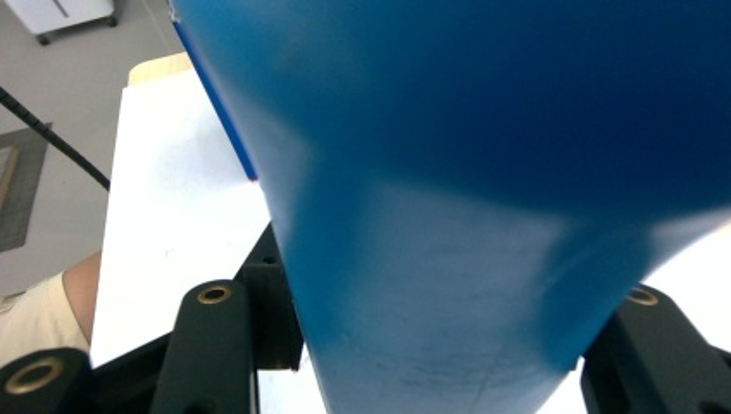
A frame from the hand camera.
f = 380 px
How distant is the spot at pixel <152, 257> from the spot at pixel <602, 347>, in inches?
14.0

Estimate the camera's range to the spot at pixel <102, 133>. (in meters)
1.520

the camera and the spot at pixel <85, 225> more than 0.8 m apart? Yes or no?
yes

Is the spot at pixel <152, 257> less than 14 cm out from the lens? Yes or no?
no

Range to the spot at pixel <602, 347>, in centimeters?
6.9

